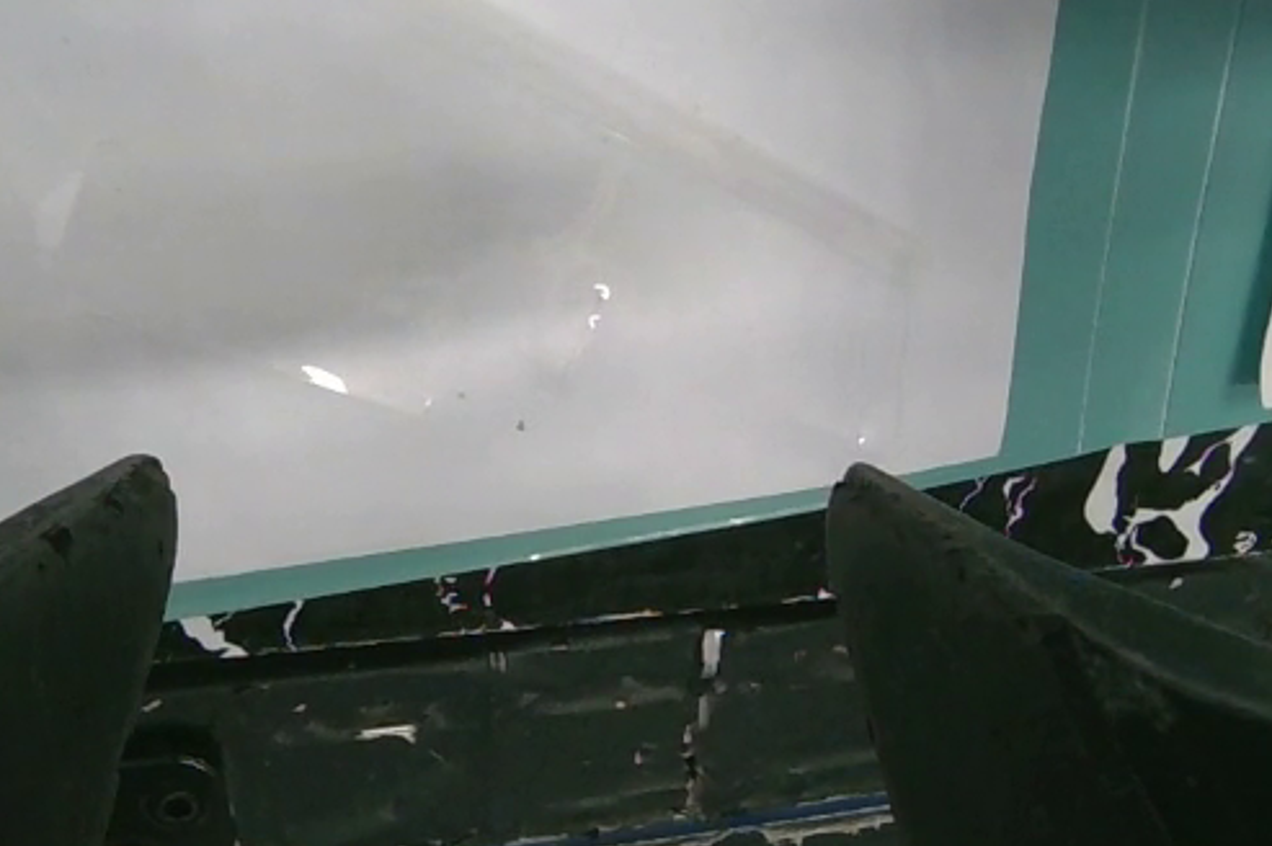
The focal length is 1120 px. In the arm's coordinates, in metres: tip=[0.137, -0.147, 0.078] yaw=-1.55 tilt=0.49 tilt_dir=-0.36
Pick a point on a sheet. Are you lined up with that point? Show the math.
Sheet: pixel (439, 70)
Going straight down, the gripper lands at: (434, 310)
Offset right in the picture ≈ 0.002 m
Offset up in the picture ≈ 0.044 m
Picture right, in the arm's axes = (cos(yaw), sin(yaw)) = (cos(-1.55), sin(-1.55)) = (0.021, -1.000)
Picture up, in the arm's axes = (-sin(yaw), cos(yaw)) = (1.000, 0.021)
Move = offset right · picture right + offset up · picture up = 0.002 · (0.021, -1.000) + 0.044 · (1.000, 0.021) = (0.044, -0.001) m
Goal = tip + move = (0.137, -0.147) + (0.044, -0.001) = (0.181, -0.148) m
Distance to move = √(0.044² + (-0.001)²) = 0.044 m
Lined up (within 0.02 m)? 0.044 ≥ 0.02, so no
